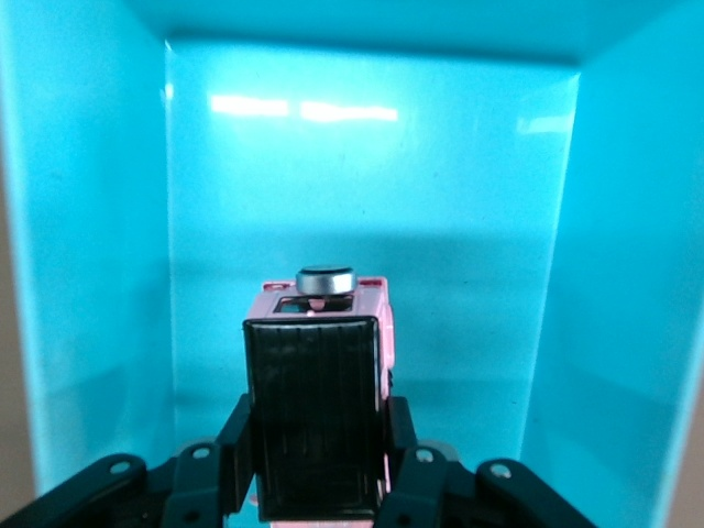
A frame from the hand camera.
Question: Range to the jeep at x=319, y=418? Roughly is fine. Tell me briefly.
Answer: 13 cm.

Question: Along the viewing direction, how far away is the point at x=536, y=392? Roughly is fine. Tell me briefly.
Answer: The camera is 25 cm from the point at x=536, y=392.

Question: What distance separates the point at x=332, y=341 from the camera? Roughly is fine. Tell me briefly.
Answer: Depth: 13 cm.

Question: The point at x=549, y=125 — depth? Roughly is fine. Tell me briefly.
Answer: It's about 22 cm away.

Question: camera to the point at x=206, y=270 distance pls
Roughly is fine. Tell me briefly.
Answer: It's roughly 23 cm from the lens.

